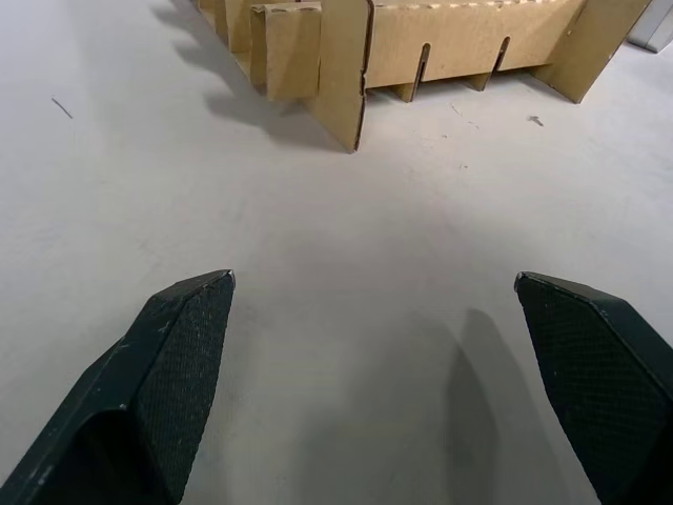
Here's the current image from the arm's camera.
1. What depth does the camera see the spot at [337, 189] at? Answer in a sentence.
In camera coordinates, the spot at [337, 189] has a depth of 134 millimeters.
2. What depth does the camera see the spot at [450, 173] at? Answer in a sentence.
In camera coordinates, the spot at [450, 173] has a depth of 150 millimeters.
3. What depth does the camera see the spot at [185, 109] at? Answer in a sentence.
In camera coordinates, the spot at [185, 109] has a depth of 151 millimeters.
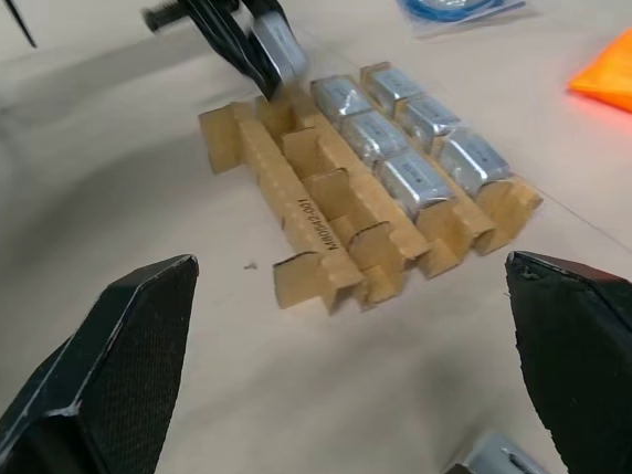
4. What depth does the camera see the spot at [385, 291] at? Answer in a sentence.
In camera coordinates, the spot at [385, 291] has a depth of 259 millimeters.
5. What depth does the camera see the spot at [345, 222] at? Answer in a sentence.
In camera coordinates, the spot at [345, 222] has a depth of 283 millimeters.
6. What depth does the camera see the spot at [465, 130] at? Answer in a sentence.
In camera coordinates, the spot at [465, 130] has a depth of 300 millimeters.
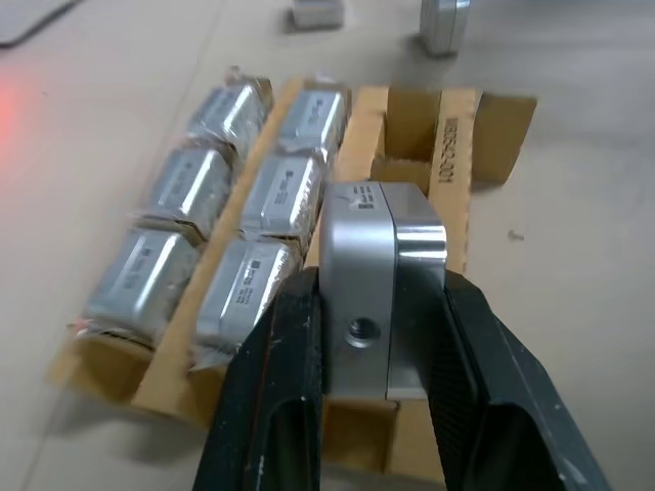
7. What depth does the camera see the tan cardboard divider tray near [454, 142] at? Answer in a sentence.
In camera coordinates, the tan cardboard divider tray near [454, 142] has a depth of 187 millimeters.
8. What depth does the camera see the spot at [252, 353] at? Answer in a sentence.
In camera coordinates, the spot at [252, 353] has a depth of 70 millimeters.
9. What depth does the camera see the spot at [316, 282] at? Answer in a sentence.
In camera coordinates, the spot at [316, 282] has a depth of 87 millimeters.
